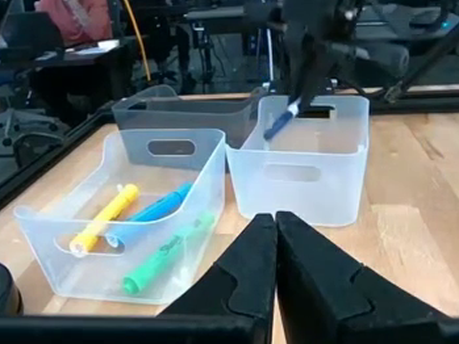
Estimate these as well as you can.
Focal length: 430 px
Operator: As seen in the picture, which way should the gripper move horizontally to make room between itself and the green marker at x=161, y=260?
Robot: Right.
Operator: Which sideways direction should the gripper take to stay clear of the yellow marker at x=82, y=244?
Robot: Right.
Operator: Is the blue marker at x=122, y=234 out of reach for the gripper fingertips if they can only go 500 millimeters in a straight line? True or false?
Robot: False.
